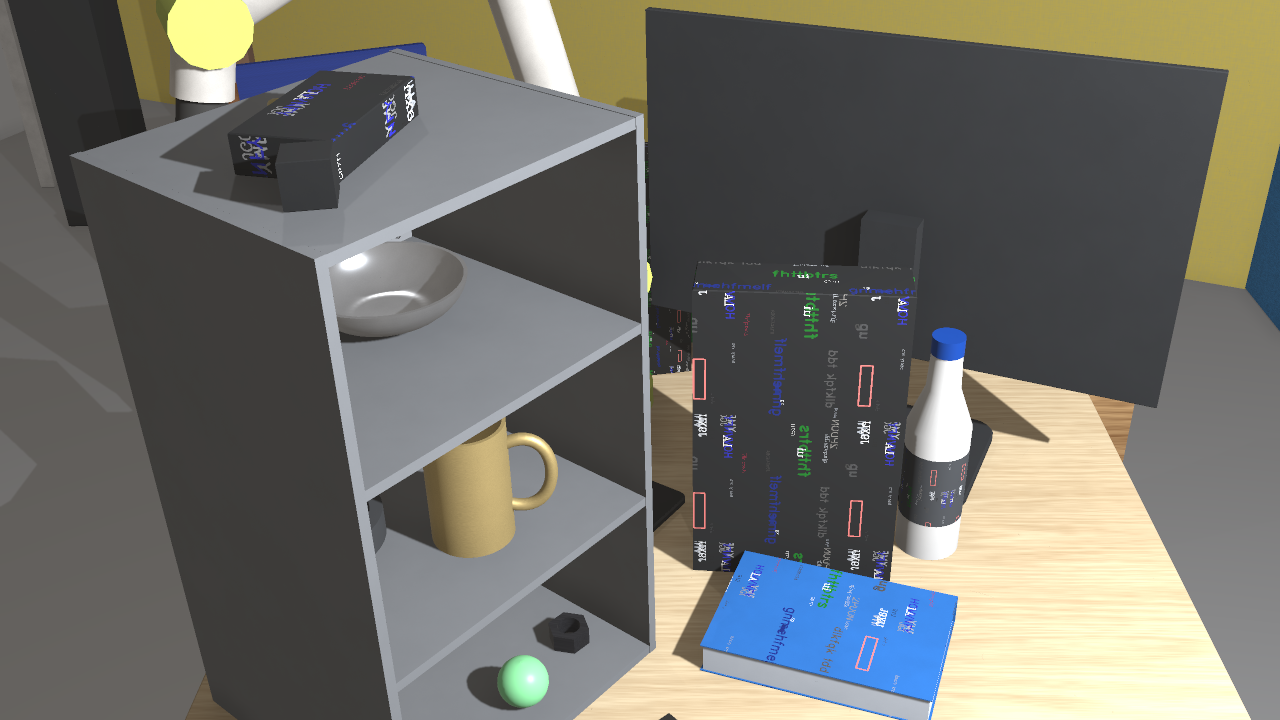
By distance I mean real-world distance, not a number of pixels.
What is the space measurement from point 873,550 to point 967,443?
0.431 ft

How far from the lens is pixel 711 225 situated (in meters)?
1.363

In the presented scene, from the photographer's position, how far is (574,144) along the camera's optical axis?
2.799 feet

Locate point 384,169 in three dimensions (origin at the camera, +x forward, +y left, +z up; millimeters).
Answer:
(823, 162, 121)

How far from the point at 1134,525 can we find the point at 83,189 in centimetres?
99.7

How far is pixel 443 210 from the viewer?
77.8 centimetres

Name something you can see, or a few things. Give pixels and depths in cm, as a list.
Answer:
- bowl (396, 288): 102.4 cm
- mug (481, 492): 97.0 cm

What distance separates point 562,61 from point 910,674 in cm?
64.9

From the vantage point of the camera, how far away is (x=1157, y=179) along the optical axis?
1140mm

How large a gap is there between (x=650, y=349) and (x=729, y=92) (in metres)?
0.364

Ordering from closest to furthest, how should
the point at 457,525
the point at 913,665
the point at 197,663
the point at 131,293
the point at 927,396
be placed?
the point at 131,293, the point at 457,525, the point at 913,665, the point at 927,396, the point at 197,663

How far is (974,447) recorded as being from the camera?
138.9cm

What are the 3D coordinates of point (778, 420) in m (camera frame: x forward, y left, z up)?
(1.143, -0.122, -0.053)

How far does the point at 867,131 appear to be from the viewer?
1.237 metres

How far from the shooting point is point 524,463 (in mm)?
1105

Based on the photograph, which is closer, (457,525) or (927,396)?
(457,525)

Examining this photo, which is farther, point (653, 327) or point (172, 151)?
point (653, 327)

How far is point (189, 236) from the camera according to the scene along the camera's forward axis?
0.795m
